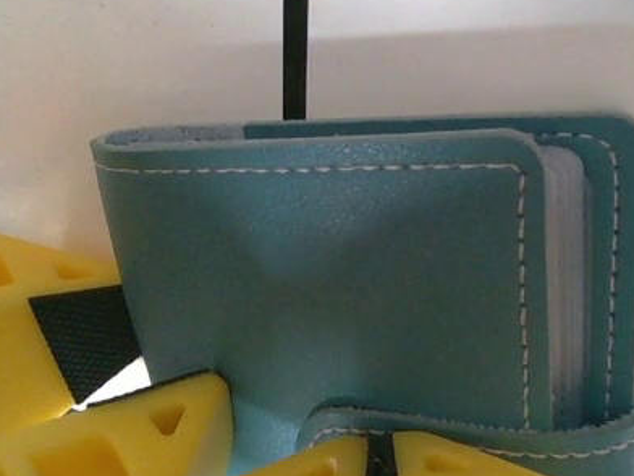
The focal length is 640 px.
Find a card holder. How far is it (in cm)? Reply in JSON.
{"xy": [413, 271], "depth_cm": 7.8}
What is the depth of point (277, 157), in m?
0.08
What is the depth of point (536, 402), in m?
0.08
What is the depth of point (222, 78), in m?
0.10
